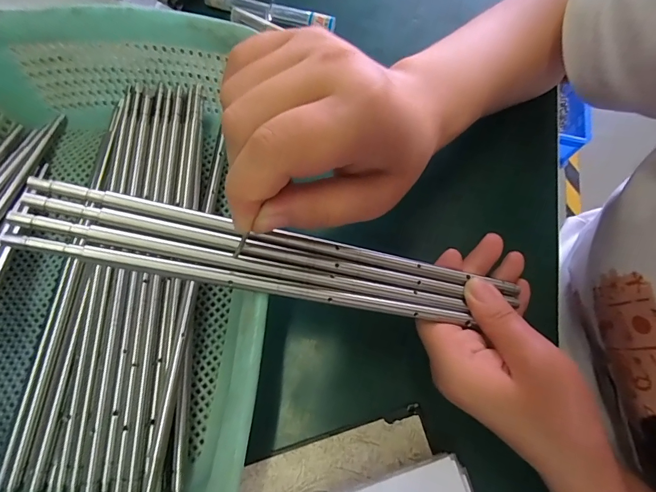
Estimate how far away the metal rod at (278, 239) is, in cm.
20.0
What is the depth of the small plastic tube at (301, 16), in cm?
33.9
